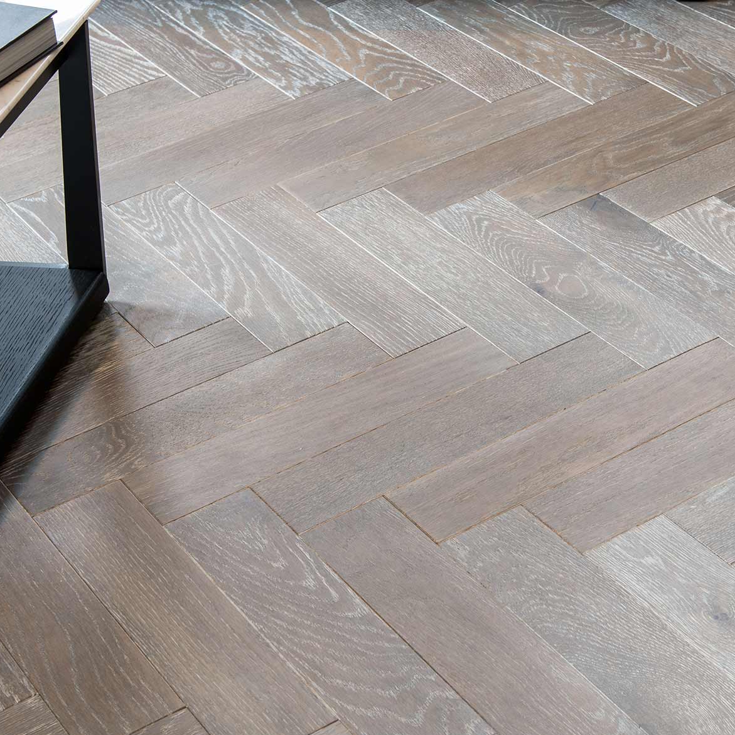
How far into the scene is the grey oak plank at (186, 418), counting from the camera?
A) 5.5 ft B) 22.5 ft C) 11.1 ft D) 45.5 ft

A) 5.5 ft

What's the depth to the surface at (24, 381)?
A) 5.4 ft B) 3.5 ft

A) 5.4 ft

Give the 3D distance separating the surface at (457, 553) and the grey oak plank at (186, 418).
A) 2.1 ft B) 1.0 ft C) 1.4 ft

B) 1.0 ft

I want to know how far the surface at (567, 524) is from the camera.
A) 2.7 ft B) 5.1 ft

B) 5.1 ft

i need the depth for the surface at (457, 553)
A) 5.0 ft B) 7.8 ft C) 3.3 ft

A) 5.0 ft

